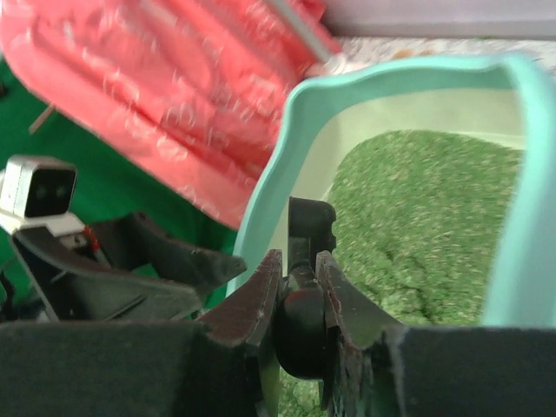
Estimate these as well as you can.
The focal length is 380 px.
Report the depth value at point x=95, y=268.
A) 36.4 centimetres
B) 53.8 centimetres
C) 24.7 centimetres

C) 24.7 centimetres

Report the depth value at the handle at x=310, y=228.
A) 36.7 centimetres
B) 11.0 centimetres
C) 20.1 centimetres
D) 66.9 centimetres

C) 20.1 centimetres

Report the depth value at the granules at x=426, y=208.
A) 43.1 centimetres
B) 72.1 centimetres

A) 43.1 centimetres

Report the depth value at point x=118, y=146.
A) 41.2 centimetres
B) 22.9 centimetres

A) 41.2 centimetres

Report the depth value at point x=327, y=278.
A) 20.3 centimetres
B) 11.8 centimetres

B) 11.8 centimetres

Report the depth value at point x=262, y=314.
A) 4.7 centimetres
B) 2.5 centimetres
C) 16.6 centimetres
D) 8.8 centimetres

D) 8.8 centimetres

